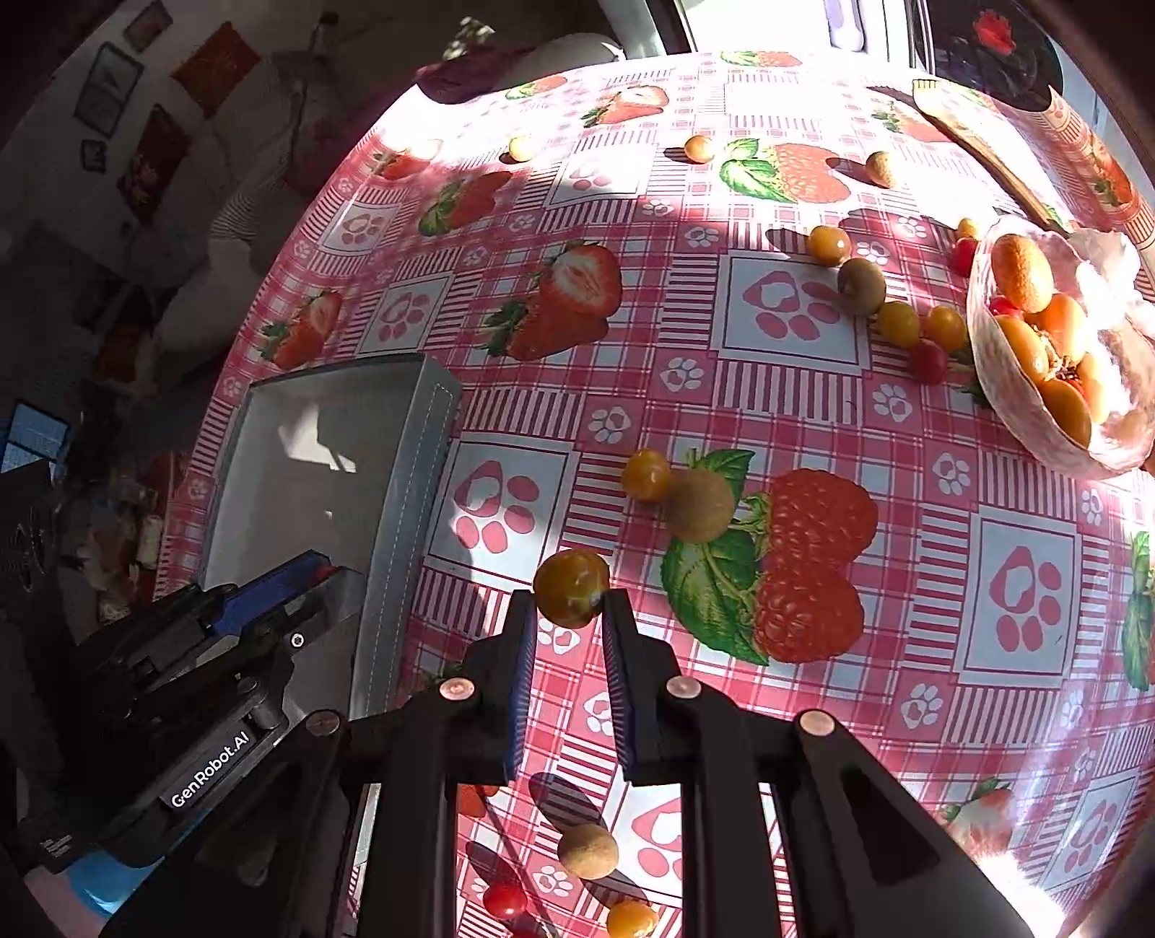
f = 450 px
Operator: How far does the kiwi near 860,278 sit from the brownish-green round fruit near 699,506?
Robot: ~130mm
Operator: What gripper opening do I need for the brownish-green round fruit near 699,506?
Robot: About 26mm.
Operator: What is the depth value of the kiwi near 860,278?
Robot: Roughly 149mm.
